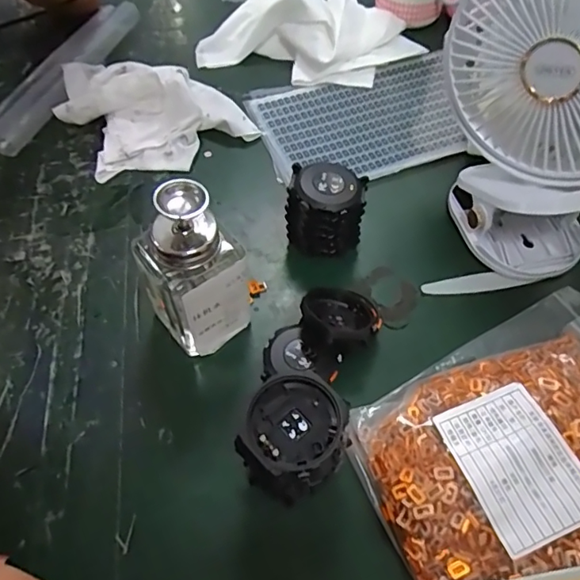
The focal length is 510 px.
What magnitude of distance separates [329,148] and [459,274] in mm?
158

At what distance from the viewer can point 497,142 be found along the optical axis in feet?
1.202

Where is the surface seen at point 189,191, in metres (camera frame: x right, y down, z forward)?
(-0.051, -0.050, 0.260)

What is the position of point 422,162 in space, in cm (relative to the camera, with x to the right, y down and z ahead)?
(11.4, -11.0, 43.9)

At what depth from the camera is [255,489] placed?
296mm

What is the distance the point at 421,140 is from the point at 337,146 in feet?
0.246

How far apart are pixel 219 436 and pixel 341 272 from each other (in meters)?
0.150

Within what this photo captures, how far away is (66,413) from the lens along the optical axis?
12.46 inches

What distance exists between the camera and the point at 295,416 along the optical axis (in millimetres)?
257

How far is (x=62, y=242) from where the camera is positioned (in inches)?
15.22

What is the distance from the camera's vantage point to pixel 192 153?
438 mm

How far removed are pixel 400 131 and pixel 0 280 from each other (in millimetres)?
347

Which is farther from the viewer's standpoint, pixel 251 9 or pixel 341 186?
pixel 251 9

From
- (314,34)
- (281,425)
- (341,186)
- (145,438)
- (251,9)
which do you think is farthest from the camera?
(251,9)

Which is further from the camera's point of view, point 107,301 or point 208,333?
point 107,301

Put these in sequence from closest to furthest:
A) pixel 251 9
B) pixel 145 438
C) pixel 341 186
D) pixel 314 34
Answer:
1. pixel 145 438
2. pixel 341 186
3. pixel 314 34
4. pixel 251 9

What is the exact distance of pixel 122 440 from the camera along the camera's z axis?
0.307 metres

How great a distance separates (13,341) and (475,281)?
32.5 centimetres

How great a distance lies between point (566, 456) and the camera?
277mm

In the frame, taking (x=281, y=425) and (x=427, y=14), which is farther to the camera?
(x=427, y=14)

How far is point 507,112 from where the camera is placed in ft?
1.155

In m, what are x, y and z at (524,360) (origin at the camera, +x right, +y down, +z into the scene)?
(0.147, 0.044, 0.320)

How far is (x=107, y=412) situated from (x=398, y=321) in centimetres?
20.1
